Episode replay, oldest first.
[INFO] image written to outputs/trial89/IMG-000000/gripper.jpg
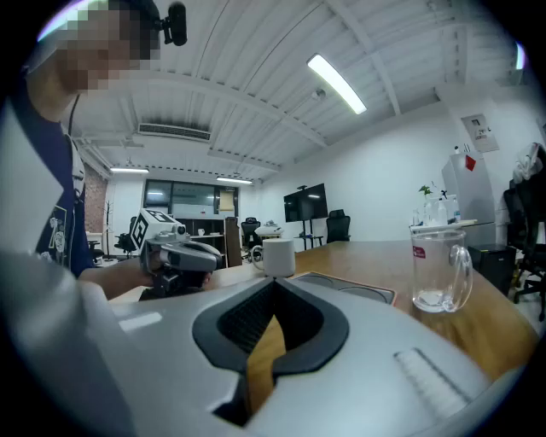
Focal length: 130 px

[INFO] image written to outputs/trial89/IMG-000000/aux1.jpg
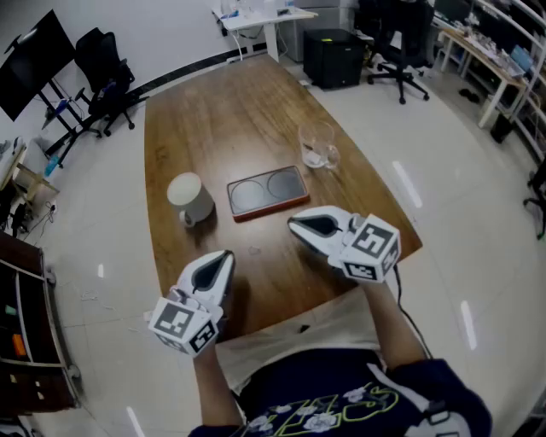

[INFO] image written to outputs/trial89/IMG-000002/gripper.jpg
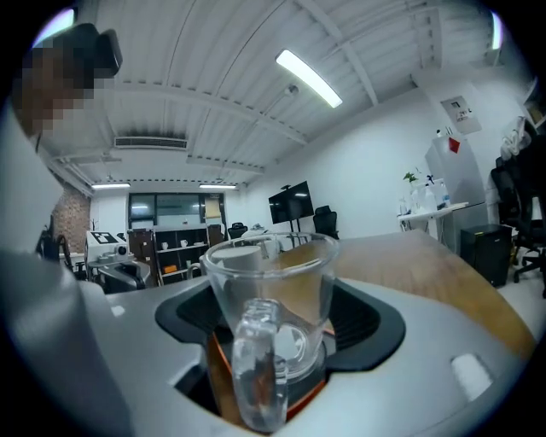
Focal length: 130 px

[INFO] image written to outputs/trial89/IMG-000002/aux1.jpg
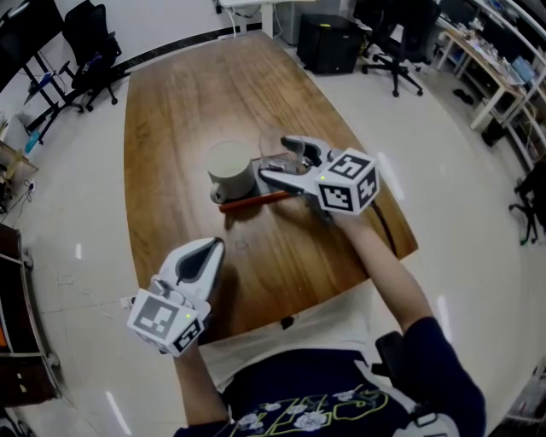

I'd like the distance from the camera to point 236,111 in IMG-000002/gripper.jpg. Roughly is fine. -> Roughly 173 cm.
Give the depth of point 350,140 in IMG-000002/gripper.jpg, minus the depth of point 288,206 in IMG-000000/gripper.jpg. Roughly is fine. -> -138 cm.
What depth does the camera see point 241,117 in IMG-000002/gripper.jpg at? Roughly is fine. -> Roughly 209 cm.
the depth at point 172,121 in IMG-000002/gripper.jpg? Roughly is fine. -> Roughly 168 cm.
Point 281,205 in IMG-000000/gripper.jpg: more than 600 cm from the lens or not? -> No.
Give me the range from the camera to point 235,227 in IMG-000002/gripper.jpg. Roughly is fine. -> Roughly 324 cm.
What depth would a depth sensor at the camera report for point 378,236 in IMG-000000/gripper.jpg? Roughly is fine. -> Roughly 199 cm.
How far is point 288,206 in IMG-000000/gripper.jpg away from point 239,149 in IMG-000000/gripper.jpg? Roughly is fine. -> Roughly 212 cm.
